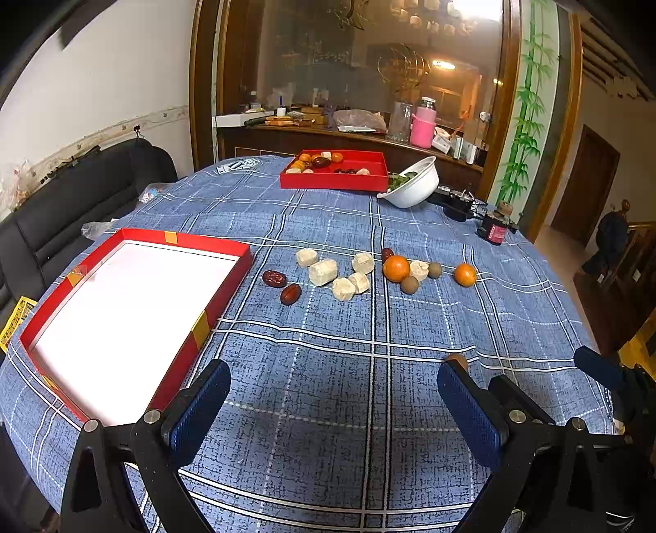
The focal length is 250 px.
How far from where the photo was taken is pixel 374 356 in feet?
0.740

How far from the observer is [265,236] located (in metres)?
0.357

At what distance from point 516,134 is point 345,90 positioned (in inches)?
28.45

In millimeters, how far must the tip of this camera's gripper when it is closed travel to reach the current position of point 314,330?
113

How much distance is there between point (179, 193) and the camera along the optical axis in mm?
466

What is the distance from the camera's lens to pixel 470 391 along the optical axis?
0.250ft

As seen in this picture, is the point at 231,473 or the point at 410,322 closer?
the point at 231,473

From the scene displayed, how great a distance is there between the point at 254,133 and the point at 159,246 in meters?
0.872

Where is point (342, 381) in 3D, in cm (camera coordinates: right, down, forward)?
(1.0, 7.7, 20.5)

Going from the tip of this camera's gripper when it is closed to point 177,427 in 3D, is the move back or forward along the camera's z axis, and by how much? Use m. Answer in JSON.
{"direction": "back", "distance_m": 0.071}

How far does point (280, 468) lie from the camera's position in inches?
5.66

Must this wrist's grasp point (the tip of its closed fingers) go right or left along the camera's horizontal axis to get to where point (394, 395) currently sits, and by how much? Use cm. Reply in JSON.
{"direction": "right", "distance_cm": 5.5}

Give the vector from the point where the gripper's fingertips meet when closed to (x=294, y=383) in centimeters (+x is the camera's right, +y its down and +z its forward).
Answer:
(-2.9, 4.2, 6.8)

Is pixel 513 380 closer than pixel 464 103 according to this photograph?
Yes

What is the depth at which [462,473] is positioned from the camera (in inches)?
5.51

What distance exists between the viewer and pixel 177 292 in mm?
254

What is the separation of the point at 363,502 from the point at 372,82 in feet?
3.892

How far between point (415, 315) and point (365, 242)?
14.9 centimetres

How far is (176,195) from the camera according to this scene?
1.511 feet

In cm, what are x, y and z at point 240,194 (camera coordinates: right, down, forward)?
(-18.7, -20.2, 47.6)

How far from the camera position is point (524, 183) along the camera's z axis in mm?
711

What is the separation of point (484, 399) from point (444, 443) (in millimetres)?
132

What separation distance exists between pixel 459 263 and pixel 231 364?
1.146 feet

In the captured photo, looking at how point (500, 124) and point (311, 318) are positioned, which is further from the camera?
point (500, 124)

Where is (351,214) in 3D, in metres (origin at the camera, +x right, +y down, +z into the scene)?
(0.039, -0.138, 0.441)

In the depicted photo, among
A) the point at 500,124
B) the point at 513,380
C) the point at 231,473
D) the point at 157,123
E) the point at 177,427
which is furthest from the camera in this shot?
the point at 157,123

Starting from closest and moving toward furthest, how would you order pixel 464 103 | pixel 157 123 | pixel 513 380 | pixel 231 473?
pixel 231 473 → pixel 513 380 → pixel 464 103 → pixel 157 123
